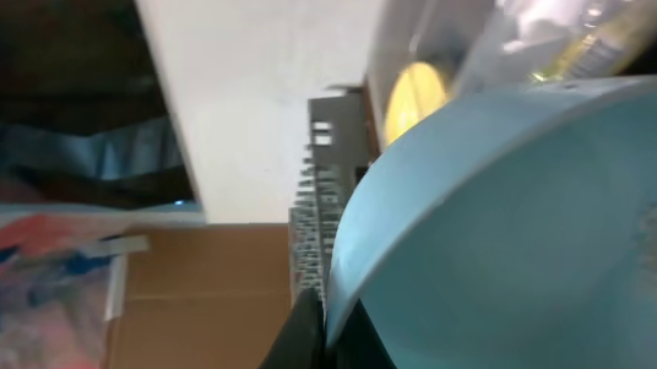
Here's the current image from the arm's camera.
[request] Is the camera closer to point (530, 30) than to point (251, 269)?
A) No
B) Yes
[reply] B) Yes
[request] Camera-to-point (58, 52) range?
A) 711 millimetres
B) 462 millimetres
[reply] A) 711 millimetres
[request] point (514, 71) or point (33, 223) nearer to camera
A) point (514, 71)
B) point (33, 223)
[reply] A) point (514, 71)
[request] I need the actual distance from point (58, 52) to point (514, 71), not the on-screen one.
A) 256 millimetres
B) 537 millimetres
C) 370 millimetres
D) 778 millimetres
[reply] D) 778 millimetres
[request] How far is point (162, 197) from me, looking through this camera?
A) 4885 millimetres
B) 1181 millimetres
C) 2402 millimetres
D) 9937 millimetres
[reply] B) 1181 millimetres
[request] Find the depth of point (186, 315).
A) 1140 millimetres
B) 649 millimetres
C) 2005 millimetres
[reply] A) 1140 millimetres
